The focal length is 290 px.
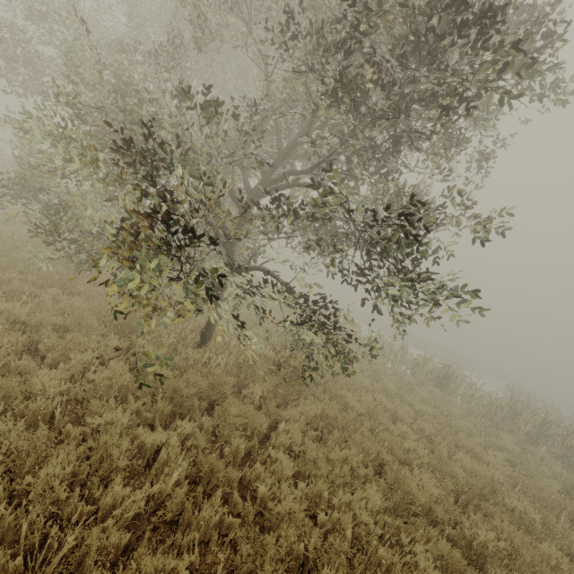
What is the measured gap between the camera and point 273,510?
3525 millimetres

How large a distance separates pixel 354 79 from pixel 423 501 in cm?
662

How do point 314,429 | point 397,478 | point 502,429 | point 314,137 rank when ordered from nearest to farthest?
point 314,137, point 397,478, point 314,429, point 502,429

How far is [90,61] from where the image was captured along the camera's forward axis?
10.6 meters

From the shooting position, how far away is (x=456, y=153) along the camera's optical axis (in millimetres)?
5840

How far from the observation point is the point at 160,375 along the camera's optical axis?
356 cm

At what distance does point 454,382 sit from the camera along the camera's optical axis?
1515cm

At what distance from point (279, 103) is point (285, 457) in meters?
6.85

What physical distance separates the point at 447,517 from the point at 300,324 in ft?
13.2

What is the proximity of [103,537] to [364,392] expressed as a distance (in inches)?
324

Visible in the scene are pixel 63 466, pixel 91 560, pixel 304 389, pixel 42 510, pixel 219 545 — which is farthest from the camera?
pixel 304 389

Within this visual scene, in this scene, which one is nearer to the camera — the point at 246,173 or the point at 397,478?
the point at 397,478

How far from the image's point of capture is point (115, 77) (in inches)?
300

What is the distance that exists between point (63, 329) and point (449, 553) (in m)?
7.67

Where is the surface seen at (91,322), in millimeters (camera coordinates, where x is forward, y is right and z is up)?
(5727, -3910, -707)

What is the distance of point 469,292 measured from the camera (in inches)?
141

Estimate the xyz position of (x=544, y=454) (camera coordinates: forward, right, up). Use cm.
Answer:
(1126, 1011, -656)

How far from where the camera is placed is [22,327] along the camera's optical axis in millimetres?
5129

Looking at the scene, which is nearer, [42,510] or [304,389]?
[42,510]

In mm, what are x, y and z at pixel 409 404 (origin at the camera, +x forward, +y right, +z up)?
(10594, 4519, -4320)

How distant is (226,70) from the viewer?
13.3 m

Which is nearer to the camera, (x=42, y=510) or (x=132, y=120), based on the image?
(x=42, y=510)

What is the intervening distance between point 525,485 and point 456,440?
177cm
